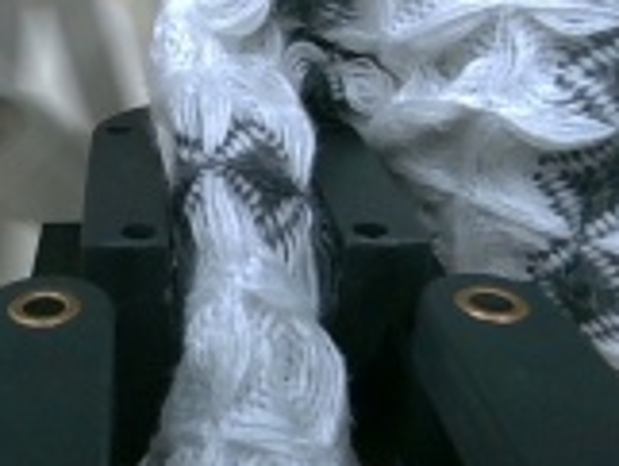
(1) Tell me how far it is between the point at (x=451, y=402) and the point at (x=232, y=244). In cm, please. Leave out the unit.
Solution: 2.5
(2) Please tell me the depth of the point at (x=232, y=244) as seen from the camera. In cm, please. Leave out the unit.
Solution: 8.3
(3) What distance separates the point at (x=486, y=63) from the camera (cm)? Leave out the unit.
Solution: 9.4
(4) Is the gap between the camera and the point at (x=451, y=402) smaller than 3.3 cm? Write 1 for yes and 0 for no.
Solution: 0
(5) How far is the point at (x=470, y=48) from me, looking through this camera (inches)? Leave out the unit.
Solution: 3.7
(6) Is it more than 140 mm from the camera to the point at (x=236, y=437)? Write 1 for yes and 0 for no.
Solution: 0
